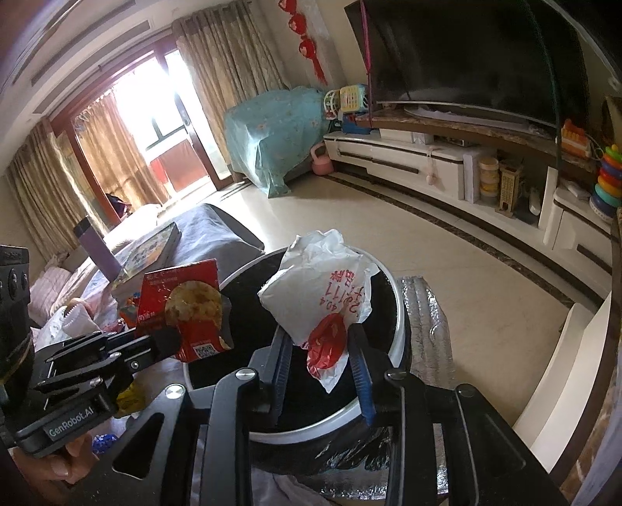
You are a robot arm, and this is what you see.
- Say how far the crumpled white plastic bag @ column 322, row 288 is from the surface at column 179, row 156. Use a full sentence.
- Measured point to point, the crumpled white plastic bag @ column 322, row 288 and the surface at column 179, row 156 are 3654 mm apart.
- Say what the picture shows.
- A gripper is working with a white plastic bag over a round dark container in a living room with a large TV and curtains.
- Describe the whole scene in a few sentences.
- A black gripper reaches toward a crumpled white plastic bag with red markings, above a round dark container with a pale rim, while another gripper and some fingers are visible at the left. Nearby on the left are a red package and a purple cylindrical object. Behind them is a living room with a large TV above a white cabinet, a teal cover draped over something, and patterned curtains around a bright glass door.
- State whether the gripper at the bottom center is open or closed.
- The gripper is open, with its two jaws apart.
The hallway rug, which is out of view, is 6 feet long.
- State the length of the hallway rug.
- The hallway rug is 6 feet long.
